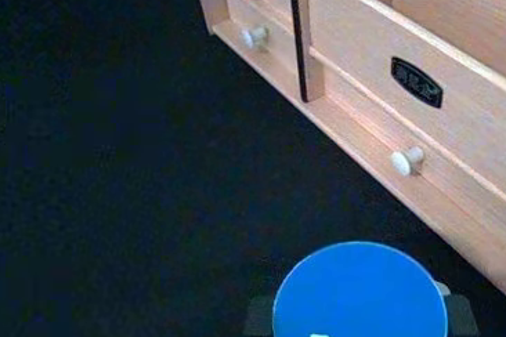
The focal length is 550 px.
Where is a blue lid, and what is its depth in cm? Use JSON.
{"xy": [360, 316], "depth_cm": 14.4}
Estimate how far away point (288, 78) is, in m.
0.33
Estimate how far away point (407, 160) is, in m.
0.25
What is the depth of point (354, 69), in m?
0.26
